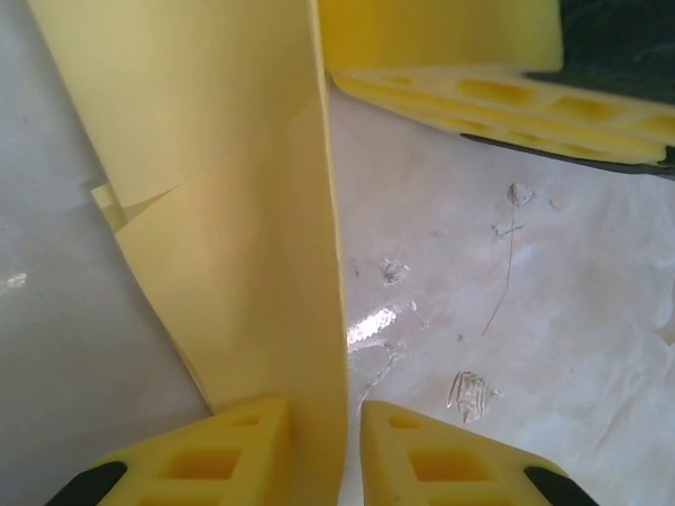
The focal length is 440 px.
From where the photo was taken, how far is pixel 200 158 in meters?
0.080

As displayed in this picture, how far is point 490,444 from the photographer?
0.071m

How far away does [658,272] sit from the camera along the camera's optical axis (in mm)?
158

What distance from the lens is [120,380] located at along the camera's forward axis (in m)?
0.080

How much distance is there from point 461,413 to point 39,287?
0.102m

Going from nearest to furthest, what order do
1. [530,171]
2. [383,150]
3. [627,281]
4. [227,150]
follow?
[227,150], [383,150], [530,171], [627,281]

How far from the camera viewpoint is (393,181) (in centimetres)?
10.6

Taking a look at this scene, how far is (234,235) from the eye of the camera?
0.083 metres

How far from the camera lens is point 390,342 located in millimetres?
107

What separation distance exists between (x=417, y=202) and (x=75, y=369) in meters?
0.081

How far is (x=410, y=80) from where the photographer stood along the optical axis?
2.50 inches

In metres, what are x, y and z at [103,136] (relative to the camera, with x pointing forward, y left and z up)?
(0.074, 0.040, 0.020)

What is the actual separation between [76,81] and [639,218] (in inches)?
6.57

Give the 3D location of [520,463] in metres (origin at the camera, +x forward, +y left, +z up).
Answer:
(0.065, -0.027, -0.031)

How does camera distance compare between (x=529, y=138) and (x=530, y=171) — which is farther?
(x=530, y=171)

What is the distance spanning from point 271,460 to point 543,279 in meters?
0.097

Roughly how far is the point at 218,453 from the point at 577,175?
0.416 ft

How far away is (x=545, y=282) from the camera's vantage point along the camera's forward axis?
0.131m

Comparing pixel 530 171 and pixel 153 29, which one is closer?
pixel 153 29

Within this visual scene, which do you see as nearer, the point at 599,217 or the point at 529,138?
the point at 529,138

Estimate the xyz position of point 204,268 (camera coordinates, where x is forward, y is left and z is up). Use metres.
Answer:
(0.082, 0.025, -0.003)

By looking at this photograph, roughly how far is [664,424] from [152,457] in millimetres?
180

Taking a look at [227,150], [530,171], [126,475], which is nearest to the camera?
[126,475]
